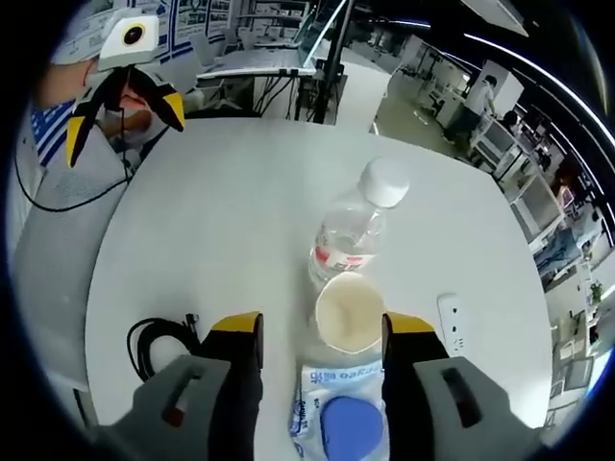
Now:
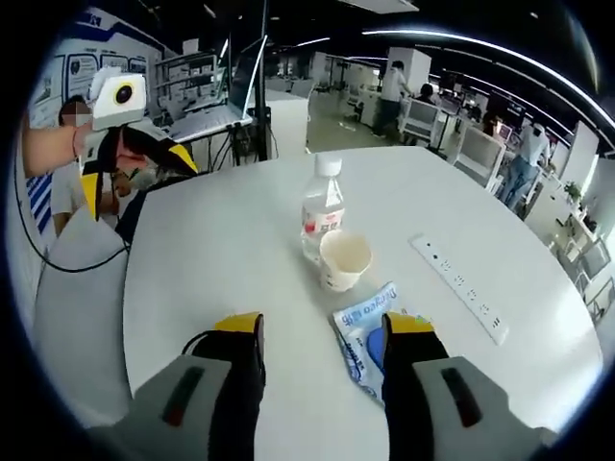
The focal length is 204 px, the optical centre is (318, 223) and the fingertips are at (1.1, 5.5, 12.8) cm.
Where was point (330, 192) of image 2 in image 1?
[369, 229]
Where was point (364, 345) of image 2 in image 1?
[320, 407]
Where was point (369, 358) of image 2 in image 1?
[317, 421]
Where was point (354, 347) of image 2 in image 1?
[307, 406]
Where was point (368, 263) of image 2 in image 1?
[373, 342]
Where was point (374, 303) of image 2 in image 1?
[355, 372]
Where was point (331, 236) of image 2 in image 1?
[343, 279]
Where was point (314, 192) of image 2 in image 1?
[350, 205]
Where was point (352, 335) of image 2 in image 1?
[312, 394]
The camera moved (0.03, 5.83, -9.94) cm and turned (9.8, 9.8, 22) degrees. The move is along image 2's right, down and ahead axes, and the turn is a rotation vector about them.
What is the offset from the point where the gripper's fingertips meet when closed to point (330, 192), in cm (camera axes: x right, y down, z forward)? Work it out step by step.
In image 1: (369, 229)
Lens distortion: small
With the camera's turn undone = (369, 229) rotated by (-9.8, -9.8, -22) degrees = (339, 250)
Disparity in y = 250 − 192 = 58 px
Pixels from centre = 250 − 223 = 27 px
Depth = (focal length × move down − pixels from centre × move ahead) ÷ disparity = (204 × 5.83 − 27 × (-9.94)) ÷ 58 = (1189.32 − (-268.38)) ÷ 58 = 1457.7 ÷ 58 = 25.1 cm
Right of the camera = (x − centre x) × depth ÷ focal length = (330 − 318) × 25.1 ÷ 204 = 1.5 cm
Down from the camera = (y − centre y) × depth ÷ focal length = (192 − 223) × 25.1 ÷ 204 = -3.8 cm
Offset = (right, down, depth) − fingertips = (1.5, -3.8, 25.1) − (1.1, 5.5, 12.8) = (0.4, -9.3, 12.3) cm
If I closed now, would that point be between the fingertips? no
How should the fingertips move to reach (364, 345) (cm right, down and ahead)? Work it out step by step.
In image 1: (320, 407)
Lens distortion: too large to triangulate
Depth by eye ≈ 22.3 cm
Right of the camera ≈ 6.0 cm
Down from the camera ≈ 15.7 cm
Offset = (right, down, depth) − fingertips = (6.0, 15.7, 22.3) − (1.1, 5.5, 12.8) = (4.9, 10.2, 9.5) cm
If I closed now, would that point be between the fingertips? no
